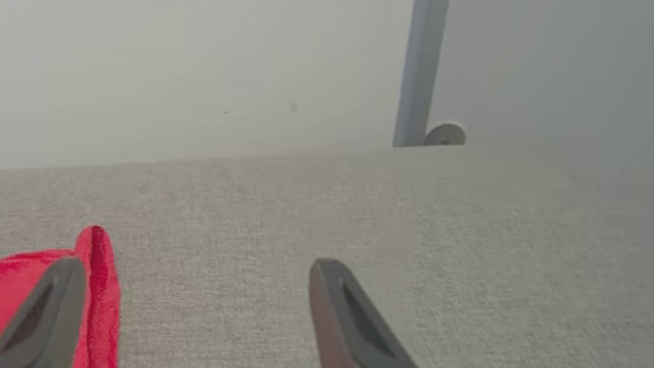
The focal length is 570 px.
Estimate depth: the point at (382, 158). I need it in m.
Close to 0.37m.

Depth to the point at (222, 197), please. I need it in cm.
32cm or so.

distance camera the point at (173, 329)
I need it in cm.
It's 23cm away.

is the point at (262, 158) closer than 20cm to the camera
no

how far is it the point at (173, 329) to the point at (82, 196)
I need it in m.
Looks like 0.12m.

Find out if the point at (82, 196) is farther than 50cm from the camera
no

